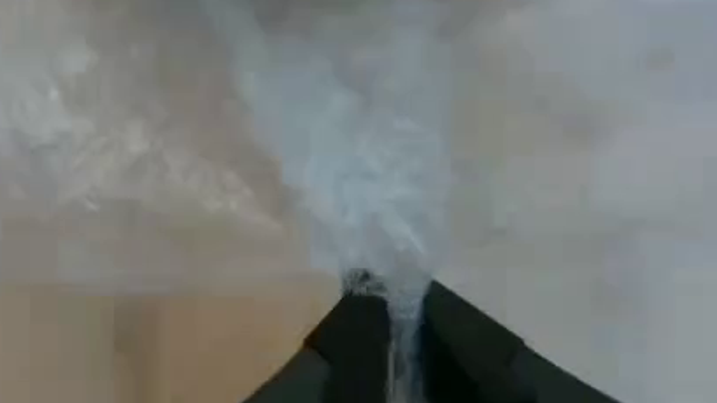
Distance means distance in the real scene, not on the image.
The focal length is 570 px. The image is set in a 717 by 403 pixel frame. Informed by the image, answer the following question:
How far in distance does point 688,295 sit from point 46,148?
28.0cm

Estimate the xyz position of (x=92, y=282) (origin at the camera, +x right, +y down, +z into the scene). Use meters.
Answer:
(-0.105, 0.032, 0.221)

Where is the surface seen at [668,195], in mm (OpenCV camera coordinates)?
(139, -3, 257)

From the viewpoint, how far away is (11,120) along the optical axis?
0.230 metres

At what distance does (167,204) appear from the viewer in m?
0.232

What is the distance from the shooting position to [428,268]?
9.49 inches

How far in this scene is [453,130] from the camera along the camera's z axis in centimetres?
25.5

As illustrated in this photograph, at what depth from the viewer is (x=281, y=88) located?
0.823 ft

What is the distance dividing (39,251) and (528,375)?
21.3cm

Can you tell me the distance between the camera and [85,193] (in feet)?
0.750

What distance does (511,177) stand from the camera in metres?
0.253

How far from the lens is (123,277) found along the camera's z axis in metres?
0.224

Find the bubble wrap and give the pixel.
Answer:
(381,270)

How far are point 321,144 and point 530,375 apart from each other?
189 millimetres

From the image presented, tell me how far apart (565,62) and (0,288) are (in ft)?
0.848
